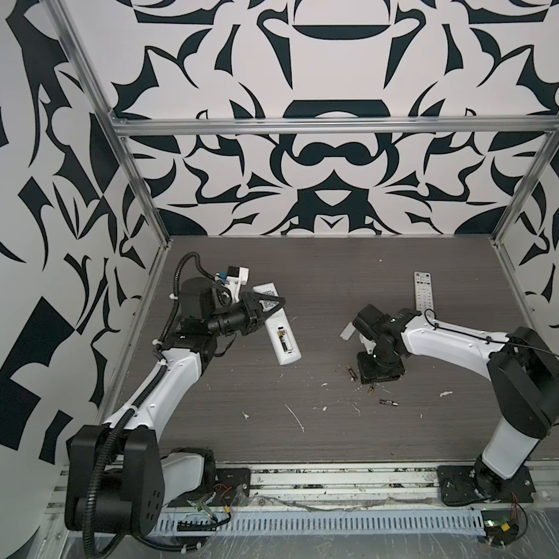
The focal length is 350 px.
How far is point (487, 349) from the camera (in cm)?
51.3
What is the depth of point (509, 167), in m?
1.063
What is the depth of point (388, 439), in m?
0.820
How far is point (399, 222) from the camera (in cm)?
122.8
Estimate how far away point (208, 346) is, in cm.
63.4
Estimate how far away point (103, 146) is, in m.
0.966
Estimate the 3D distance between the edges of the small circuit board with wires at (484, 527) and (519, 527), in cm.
6.8
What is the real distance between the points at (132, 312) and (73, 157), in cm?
46.8
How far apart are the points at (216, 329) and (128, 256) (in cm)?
55.4
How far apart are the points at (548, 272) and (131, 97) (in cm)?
122.1
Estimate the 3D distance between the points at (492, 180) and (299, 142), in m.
0.617
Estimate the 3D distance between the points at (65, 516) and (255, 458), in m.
0.439
